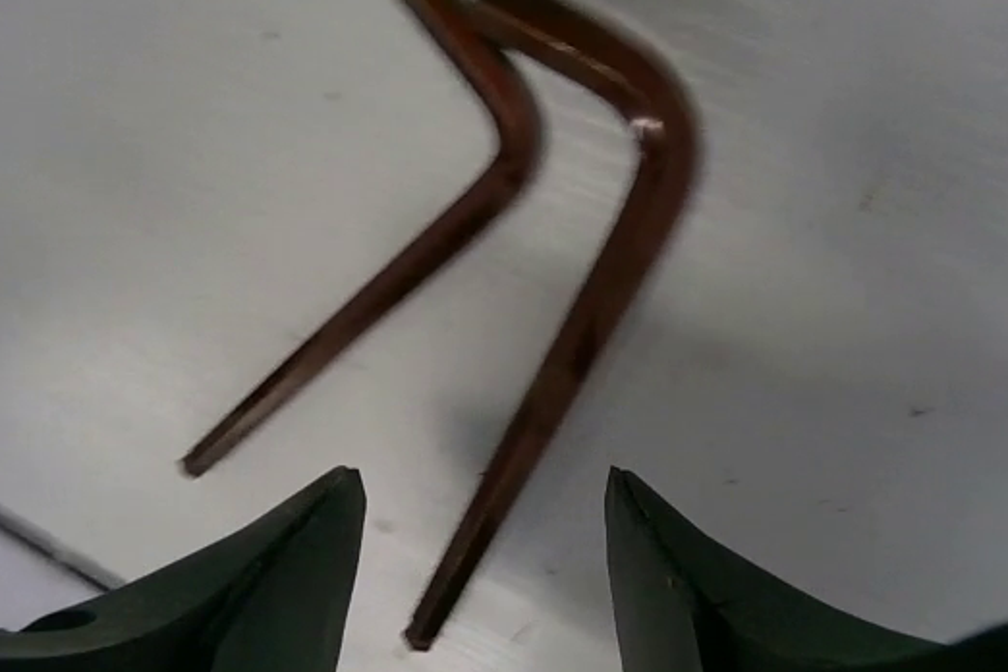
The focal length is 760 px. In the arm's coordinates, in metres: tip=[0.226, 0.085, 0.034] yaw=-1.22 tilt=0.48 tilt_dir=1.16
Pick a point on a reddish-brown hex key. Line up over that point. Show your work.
Reddish-brown hex key: pixel (520, 14)
Where the gripper would land: (527, 417)
Offset right in the picture ≈ -0.002 m
Offset up in the picture ≈ 0.081 m
Picture right, in the arm's axes = (cos(yaw), sin(yaw)) = (cos(-1.22), sin(-1.22)) = (0.344, -0.939)
Picture up, in the arm's axes = (-sin(yaw), cos(yaw)) = (0.939, 0.344)
Move = offset right × picture right + offset up × picture up = -0.002 × (0.344, -0.939) + 0.081 × (0.939, 0.344) = (0.075, 0.030) m
Target = tip + move = (0.226, 0.085) + (0.075, 0.030) = (0.301, 0.115) m
Length of the move = √(0.075² + 0.030²) = 0.081 m
Lined up already (within 0.02 m)? 0.081 ≥ 0.02, so no
